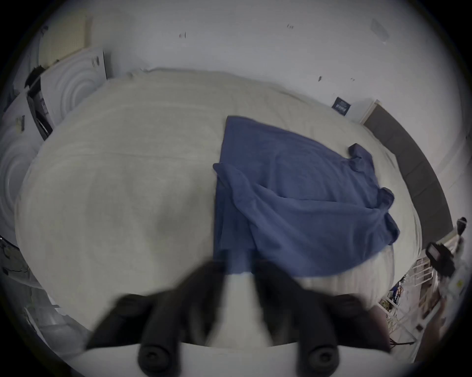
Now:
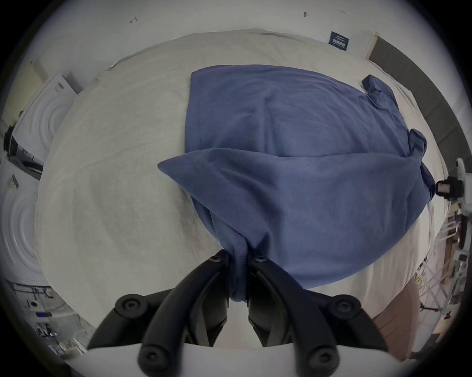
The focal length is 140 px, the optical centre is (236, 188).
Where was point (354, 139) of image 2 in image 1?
[329, 192]
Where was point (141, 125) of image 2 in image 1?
[184, 144]
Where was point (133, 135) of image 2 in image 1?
[175, 148]
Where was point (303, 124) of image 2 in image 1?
[296, 178]
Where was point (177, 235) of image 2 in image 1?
[205, 231]
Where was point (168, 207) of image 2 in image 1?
[201, 210]
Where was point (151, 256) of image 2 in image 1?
[177, 242]
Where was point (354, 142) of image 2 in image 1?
[328, 194]
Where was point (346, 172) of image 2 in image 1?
[319, 212]
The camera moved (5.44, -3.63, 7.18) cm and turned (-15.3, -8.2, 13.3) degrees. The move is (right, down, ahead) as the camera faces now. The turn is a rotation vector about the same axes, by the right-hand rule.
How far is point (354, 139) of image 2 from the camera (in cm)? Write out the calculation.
In image 1: (329, 192)
Lens distortion: too large to triangulate
Depth by eye ≈ 15.9 cm
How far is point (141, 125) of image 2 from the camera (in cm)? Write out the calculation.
In image 1: (184, 144)
Lens distortion: too large to triangulate
Depth by eye ≈ 17.7 cm
